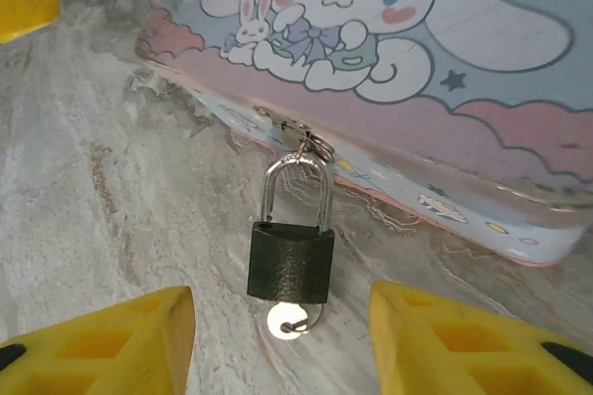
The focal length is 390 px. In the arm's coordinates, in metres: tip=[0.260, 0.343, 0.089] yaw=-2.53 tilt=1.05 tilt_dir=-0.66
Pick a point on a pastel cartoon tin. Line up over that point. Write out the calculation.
Pastel cartoon tin: at (396, 37)
Where the gripper would land: (369, 331)
Error right in the image: about 0.039 m
Error up in the image: about 0.064 m
Image right, in the arm's axes = (cos(yaw), sin(yaw)) = (cos(-2.53), sin(-2.53)) = (-0.819, -0.574)
Image up, in the arm's axes = (-sin(yaw), cos(yaw)) = (0.574, -0.819)
Move = error right * image right + error up * image up = 0.039 * (-0.819, -0.574) + 0.064 * (0.574, -0.819) = (0.005, -0.075) m
Goal = tip + move = (0.260, 0.343) + (0.005, -0.075) = (0.265, 0.268) m
Length of the move = sqrt(0.005^2 + (-0.075)^2) = 0.075 m
Lined up before the move (within 0.02 m)? 0.075 >= 0.02, so no
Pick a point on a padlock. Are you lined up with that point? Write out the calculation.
Padlock: at (292, 261)
Where the gripper would land: (369, 331)
Error right in the image: about -0.018 m
Error up in the image: about 0.022 m
Image right, in the arm's axes = (cos(yaw), sin(yaw)) = (cos(-2.53), sin(-2.53)) = (-0.819, -0.574)
Image up, in the arm's axes = (-sin(yaw), cos(yaw)) = (0.574, -0.819)
Move = error right * image right + error up * image up = -0.018 * (-0.819, -0.574) + 0.022 * (0.574, -0.819) = (0.027, -0.008) m
Goal = tip + move = (0.260, 0.343) + (0.027, -0.008) = (0.287, 0.335) m
Length of the move = sqrt(0.027^2 + (-0.008)^2) = 0.028 m
Lined up (within 0.02 m)? 0.028 >= 0.02, so no
